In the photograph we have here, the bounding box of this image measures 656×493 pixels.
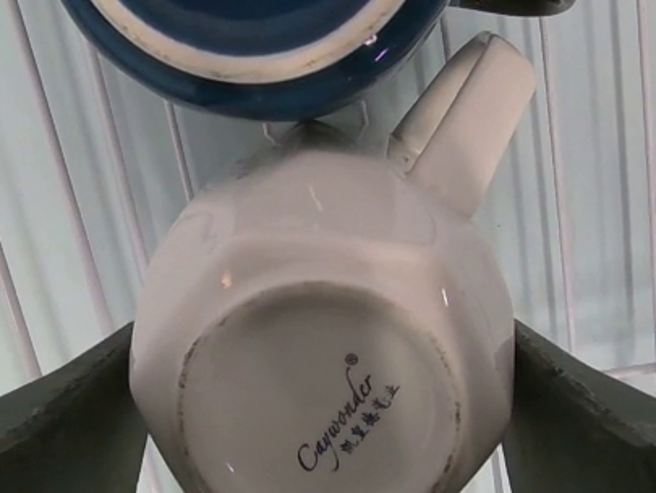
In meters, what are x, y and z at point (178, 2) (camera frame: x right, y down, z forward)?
(-0.027, -0.044, 0.115)

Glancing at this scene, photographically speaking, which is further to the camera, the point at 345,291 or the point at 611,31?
the point at 611,31

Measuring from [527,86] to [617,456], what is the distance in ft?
0.295

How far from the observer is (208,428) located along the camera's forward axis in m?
0.103

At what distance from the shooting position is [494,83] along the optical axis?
13.7 centimetres

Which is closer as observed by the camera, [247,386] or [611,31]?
[247,386]

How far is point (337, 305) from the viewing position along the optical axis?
99 millimetres

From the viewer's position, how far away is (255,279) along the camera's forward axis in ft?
0.324

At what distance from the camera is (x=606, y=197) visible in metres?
0.227

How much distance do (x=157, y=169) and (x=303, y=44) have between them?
0.406 feet

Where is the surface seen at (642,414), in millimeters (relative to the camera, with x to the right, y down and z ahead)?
(44, 23, 87)

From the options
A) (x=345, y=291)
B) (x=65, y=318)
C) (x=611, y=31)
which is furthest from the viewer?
(x=65, y=318)

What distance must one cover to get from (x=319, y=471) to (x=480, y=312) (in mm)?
38

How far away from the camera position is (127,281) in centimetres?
23.5

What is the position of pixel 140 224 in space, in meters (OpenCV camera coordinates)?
(-0.068, -0.008, 0.230)

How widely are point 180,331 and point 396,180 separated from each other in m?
0.048

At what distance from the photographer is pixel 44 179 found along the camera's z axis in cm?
22.6

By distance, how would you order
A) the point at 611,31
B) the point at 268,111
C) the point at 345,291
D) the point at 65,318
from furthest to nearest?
the point at 65,318 → the point at 611,31 → the point at 268,111 → the point at 345,291

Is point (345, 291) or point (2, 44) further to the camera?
point (2, 44)

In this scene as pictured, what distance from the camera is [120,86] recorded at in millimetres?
218

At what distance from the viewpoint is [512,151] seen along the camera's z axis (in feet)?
0.732

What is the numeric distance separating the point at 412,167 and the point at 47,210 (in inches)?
6.18

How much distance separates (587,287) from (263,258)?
0.174 metres
